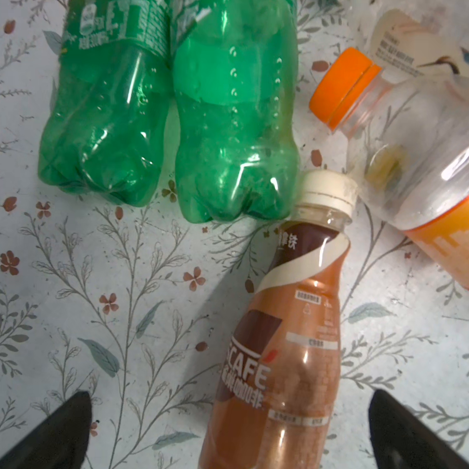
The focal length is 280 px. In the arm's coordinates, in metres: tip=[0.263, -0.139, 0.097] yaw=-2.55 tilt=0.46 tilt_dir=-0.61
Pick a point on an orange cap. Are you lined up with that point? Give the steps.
Orange cap: pixel (351, 73)
Where the gripper would land: (240, 360)
Error right in the image ≈ 0.048 m
Error up in the image ≈ 0.120 m
Image right, in the arm's axes = (cos(yaw), sin(yaw)) = (cos(-2.55), sin(-2.55)) = (-0.830, -0.558)
Image up, in the arm's axes = (-sin(yaw), cos(yaw)) = (0.558, -0.830)
Move = error right * image right + error up * image up = 0.048 * (-0.830, -0.558) + 0.120 * (0.558, -0.830) = (0.027, -0.126) m
Goal = tip + move = (0.263, -0.139) + (0.027, -0.126) = (0.290, -0.265) m
Length of the move = sqrt(0.027^2 + (-0.126)^2) = 0.129 m
Lined up (within 0.02 m)? 0.129 >= 0.02, so no
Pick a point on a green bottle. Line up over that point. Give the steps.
Green bottle: pixel (234, 35)
Where the gripper would land: (240, 360)
Error right in the image ≈ -0.001 m
Error up in the image ≈ 0.132 m
Image right, in the arm's axes = (cos(yaw), sin(yaw)) = (cos(-2.55), sin(-2.55)) = (-0.830, -0.558)
Image up, in the arm's axes = (-sin(yaw), cos(yaw)) = (0.558, -0.830)
Move = error right * image right + error up * image up = -0.001 * (-0.830, -0.558) + 0.132 * (0.558, -0.830) = (0.074, -0.109) m
Goal = tip + move = (0.263, -0.139) + (0.074, -0.109) = (0.337, -0.248) m
Length of the move = sqrt(0.074^2 + (-0.109)^2) = 0.132 m
Already lined up (within 0.02 m)? 0.132 >= 0.02, so no
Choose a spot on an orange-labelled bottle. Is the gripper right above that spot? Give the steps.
Orange-labelled bottle: pixel (279, 374)
Where the gripper would land: (240, 360)
Error right in the image ≈ 0.018 m
Error up in the image ≈ -0.002 m
Image right, in the arm's axes = (cos(yaw), sin(yaw)) = (cos(-2.55), sin(-2.55)) = (-0.830, -0.558)
Image up, in the arm's axes = (-sin(yaw), cos(yaw)) = (0.558, -0.830)
Move = error right * image right + error up * image up = 0.018 * (-0.830, -0.558) + (-0.002) * (0.558, -0.830) = (-0.016, -0.008) m
Goal = tip + move = (0.263, -0.139) + (-0.016, -0.008) = (0.247, -0.147) m
Length of the move = sqrt((-0.016)^2 + (-0.008)^2) = 0.018 m
Lined up (within 0.02 m)? 0.018 < 0.02, so yes
